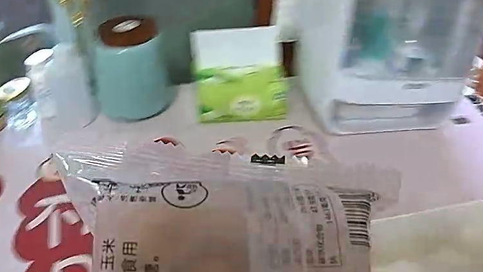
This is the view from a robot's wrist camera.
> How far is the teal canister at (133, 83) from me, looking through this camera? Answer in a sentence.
The distance between the lens and the teal canister at (133, 83) is 52.7 centimeters.
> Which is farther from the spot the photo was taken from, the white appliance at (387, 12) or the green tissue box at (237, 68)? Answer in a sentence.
Between the white appliance at (387, 12) and the green tissue box at (237, 68), the object deeper in the scene is the green tissue box.
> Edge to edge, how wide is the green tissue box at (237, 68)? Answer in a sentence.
The green tissue box at (237, 68) is approximately 13.0 centimeters in width.
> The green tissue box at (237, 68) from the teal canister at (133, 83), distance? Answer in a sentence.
A string stretched from the green tissue box at (237, 68) to the teal canister at (133, 83) would measure 15.0 centimeters.
